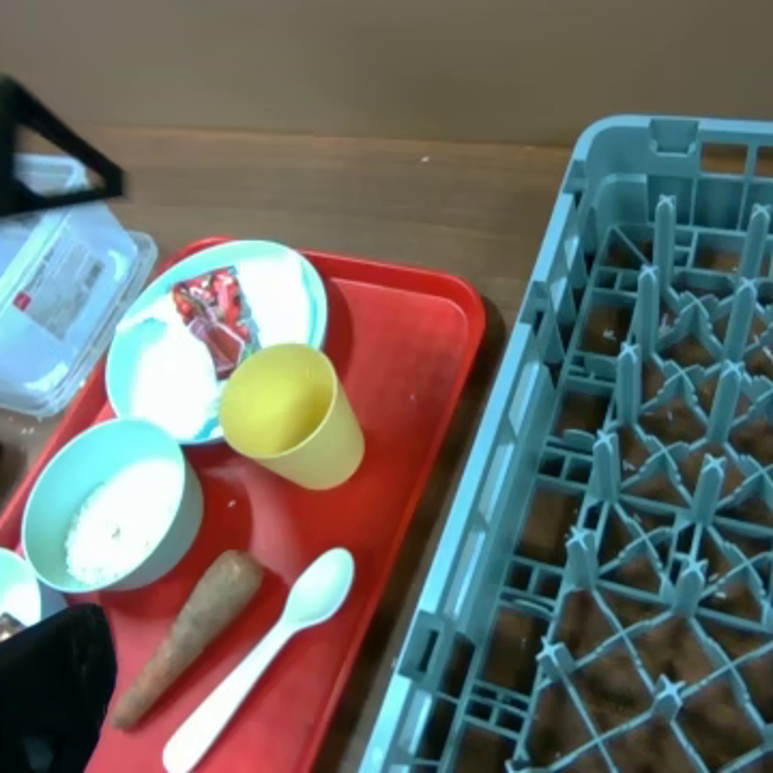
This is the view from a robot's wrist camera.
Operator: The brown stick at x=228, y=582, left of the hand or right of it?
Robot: left
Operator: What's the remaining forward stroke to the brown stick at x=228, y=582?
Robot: roughly 26.0 cm
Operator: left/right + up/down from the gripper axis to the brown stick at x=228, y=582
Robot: left by 13.2 cm; down by 21.2 cm
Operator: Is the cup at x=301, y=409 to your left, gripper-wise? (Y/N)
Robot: Y
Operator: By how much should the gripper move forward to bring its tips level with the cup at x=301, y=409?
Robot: roughly 32.8 cm
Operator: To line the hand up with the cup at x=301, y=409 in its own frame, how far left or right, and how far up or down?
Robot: left by 9.3 cm; down by 12.8 cm
